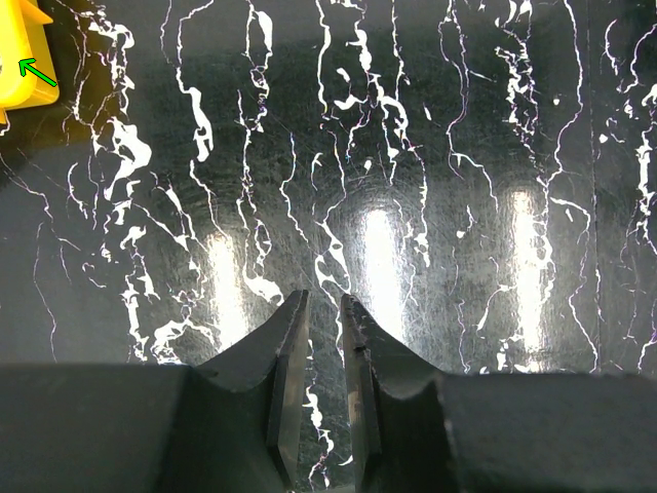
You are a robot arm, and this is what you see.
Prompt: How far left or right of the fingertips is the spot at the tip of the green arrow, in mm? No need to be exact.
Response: Left by 174 mm.

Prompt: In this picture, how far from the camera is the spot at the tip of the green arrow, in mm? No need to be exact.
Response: 225 mm.

